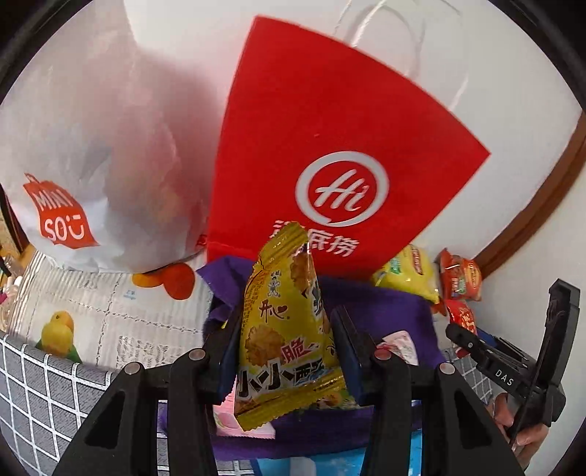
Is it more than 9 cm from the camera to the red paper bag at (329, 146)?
Yep.
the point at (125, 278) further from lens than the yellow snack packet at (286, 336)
Yep.
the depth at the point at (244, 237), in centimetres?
Roughly 23.2 cm.
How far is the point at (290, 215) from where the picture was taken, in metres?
Roughly 0.211 m.
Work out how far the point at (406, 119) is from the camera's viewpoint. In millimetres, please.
Roughly 129 mm.
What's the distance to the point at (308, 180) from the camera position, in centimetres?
Roughly 18.0 cm.
